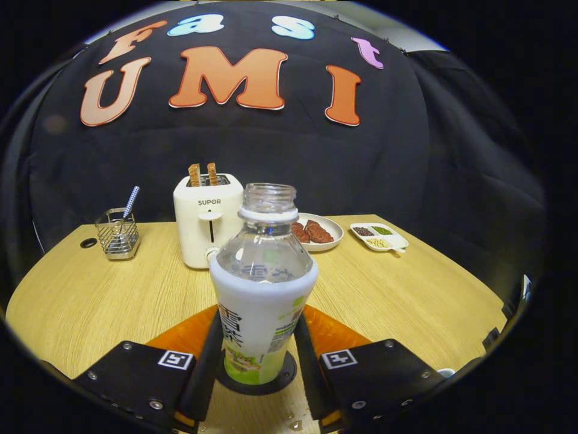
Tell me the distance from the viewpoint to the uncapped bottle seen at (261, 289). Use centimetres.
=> 8.1 centimetres
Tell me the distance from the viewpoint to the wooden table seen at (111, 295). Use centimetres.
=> 19.9 centimetres
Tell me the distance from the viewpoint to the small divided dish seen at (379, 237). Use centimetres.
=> 54.5 centimetres
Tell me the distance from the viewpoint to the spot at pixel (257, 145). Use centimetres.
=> 56.9 centimetres
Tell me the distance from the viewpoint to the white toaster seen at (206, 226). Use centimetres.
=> 30.6 centimetres
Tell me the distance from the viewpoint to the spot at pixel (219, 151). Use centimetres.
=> 52.8 centimetres
